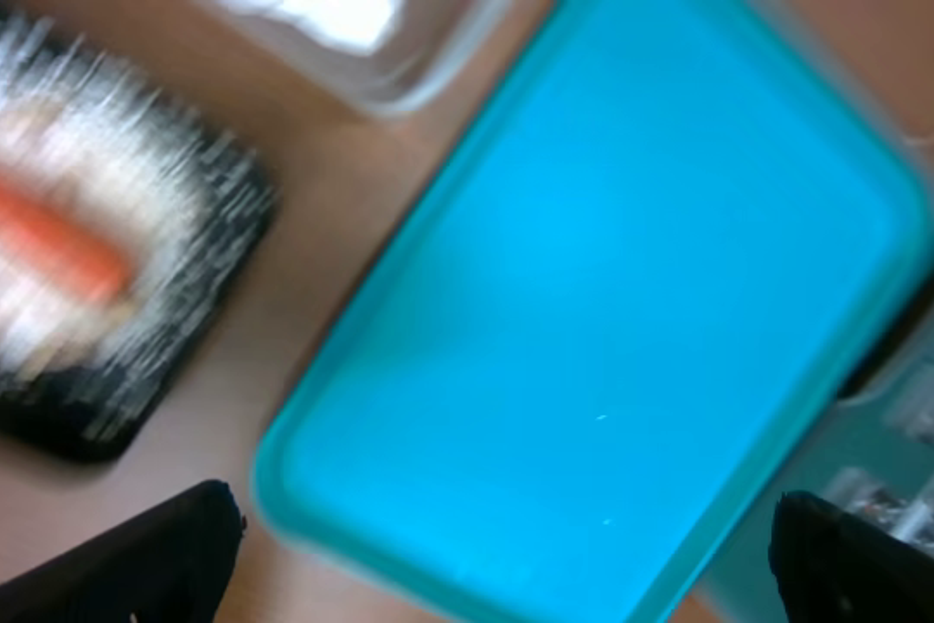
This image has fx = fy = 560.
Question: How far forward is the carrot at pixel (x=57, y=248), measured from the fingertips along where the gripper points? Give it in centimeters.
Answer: 19.0 centimeters or so.

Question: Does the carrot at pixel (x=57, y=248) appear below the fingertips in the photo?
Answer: No.

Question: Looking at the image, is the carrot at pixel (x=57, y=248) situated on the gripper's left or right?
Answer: Left!

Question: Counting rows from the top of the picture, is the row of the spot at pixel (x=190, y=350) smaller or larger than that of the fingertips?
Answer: The row number is smaller for the spot at pixel (x=190, y=350).

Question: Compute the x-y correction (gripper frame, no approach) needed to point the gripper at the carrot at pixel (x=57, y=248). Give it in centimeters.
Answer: It's 22.2 centimeters to the left and 2.0 centimeters down in the gripper's frame.

